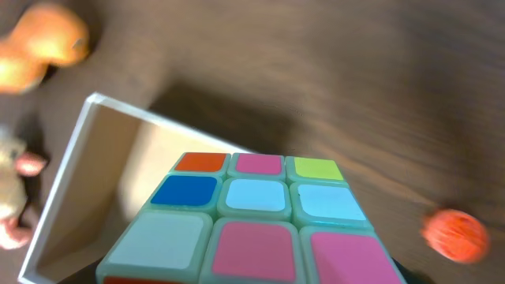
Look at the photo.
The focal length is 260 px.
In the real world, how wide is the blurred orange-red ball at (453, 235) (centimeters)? 5.1
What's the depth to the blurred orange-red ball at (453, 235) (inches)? 10.7
